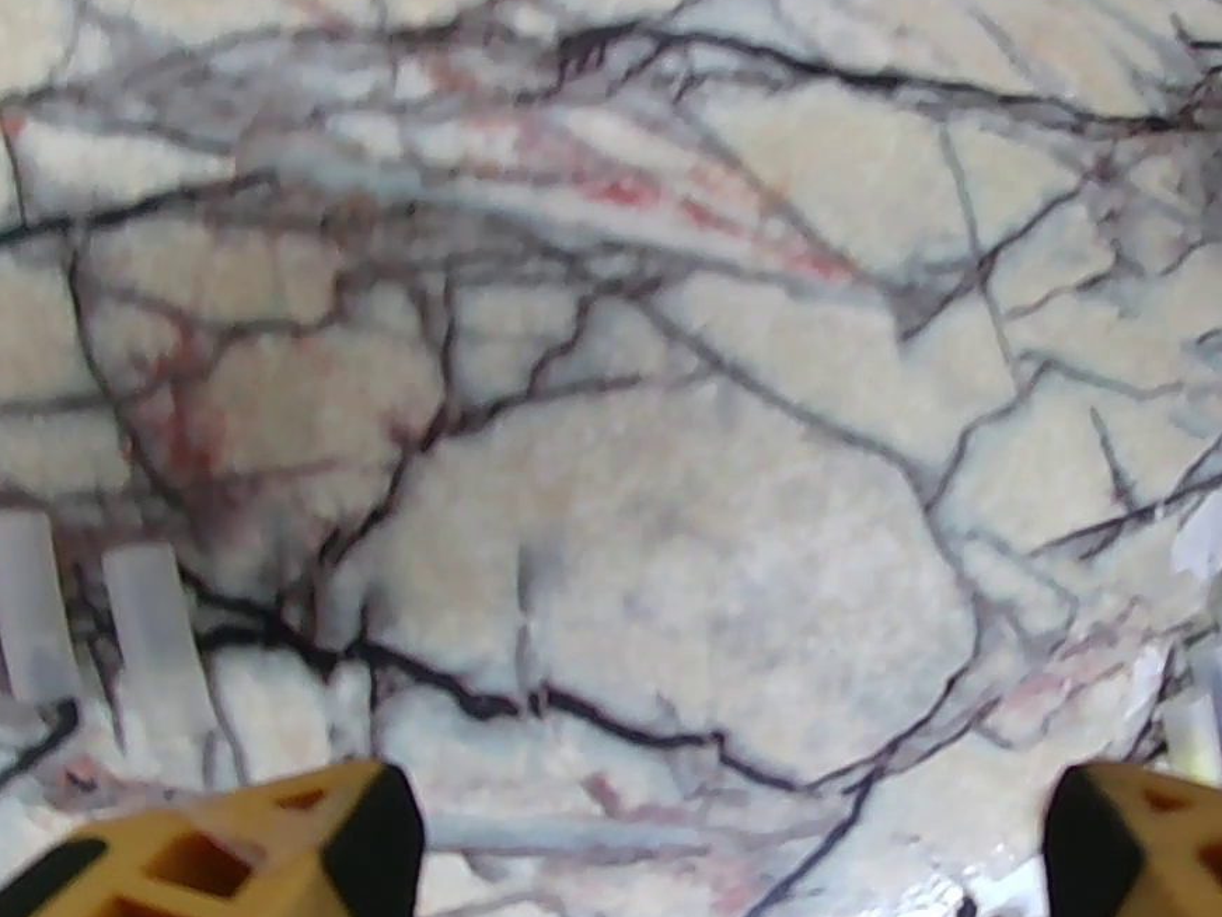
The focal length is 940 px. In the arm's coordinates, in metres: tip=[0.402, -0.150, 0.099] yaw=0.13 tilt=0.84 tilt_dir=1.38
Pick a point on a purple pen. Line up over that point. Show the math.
Purple pen: pixel (1219, 654)
Going straight down, the gripper lands at: (537, 721)
Error right in the image ≈ 0.200 m
Error up in the image ≈ 0.001 m
Image right, in the arm's axes = (cos(yaw), sin(yaw)) = (cos(0.13), sin(0.13)) = (0.992, 0.130)
Image up, in the arm's axes = (-sin(yaw), cos(yaw)) = (-0.130, 0.992)
Move = error right × image right + error up × image up = 0.200 × (0.992, 0.130) + 0.001 × (-0.130, 0.992) = (0.198, 0.027) m
Goal = tip + move = (0.402, -0.150) + (0.198, 0.027) = (0.600, -0.123) m
Length of the move = √(0.198² + 0.027²) = 0.200 m
Lined up to begin with (within 0.02 m)? 0.200 ≥ 0.02, so no
